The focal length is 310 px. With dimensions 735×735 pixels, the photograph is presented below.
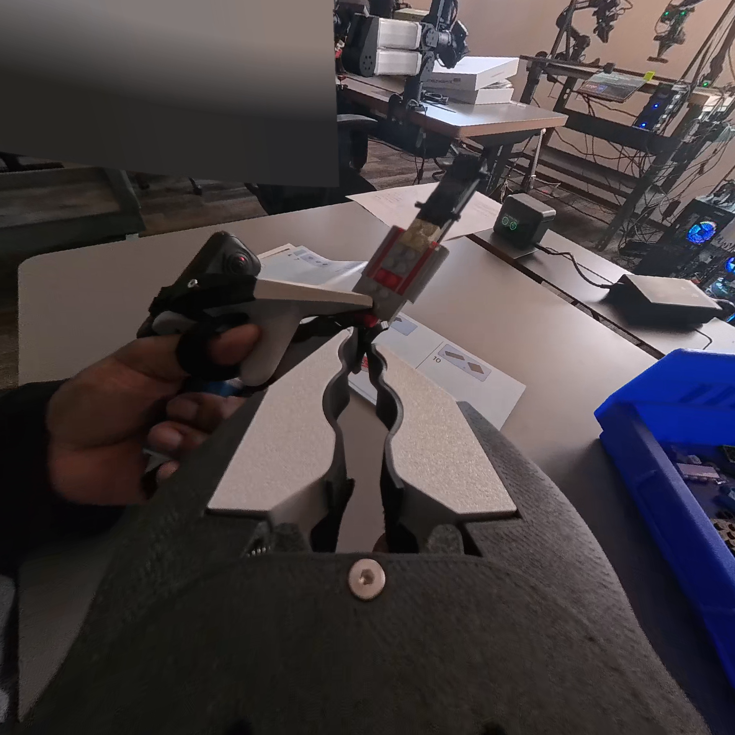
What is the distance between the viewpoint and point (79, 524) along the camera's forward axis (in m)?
0.198

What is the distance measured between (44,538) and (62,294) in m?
0.266

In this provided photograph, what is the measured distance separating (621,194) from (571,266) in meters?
2.600

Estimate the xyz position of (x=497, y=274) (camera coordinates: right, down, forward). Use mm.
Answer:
(192, -137, 455)

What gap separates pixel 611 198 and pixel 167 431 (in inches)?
159.72

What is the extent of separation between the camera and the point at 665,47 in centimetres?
209.8

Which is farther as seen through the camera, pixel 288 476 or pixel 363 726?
pixel 288 476

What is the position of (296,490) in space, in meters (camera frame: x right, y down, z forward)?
(-0.016, 0.027, 0.068)

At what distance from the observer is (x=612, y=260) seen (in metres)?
2.327

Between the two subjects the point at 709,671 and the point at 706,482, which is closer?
the point at 709,671

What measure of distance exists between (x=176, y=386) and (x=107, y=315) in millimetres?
227

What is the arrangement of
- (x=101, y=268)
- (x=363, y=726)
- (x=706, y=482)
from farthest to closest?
(x=101, y=268), (x=706, y=482), (x=363, y=726)

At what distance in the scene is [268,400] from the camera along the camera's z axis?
94 millimetres

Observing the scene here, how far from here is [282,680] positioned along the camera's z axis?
0.133 feet

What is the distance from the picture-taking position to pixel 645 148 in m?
2.057

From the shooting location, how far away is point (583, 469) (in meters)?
0.262

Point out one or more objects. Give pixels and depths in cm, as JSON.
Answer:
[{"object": "table", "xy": [537, 342], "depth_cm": 36.4}, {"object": "model", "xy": [401, 270], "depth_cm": 16.6}]

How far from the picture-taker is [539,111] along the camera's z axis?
131.2 cm
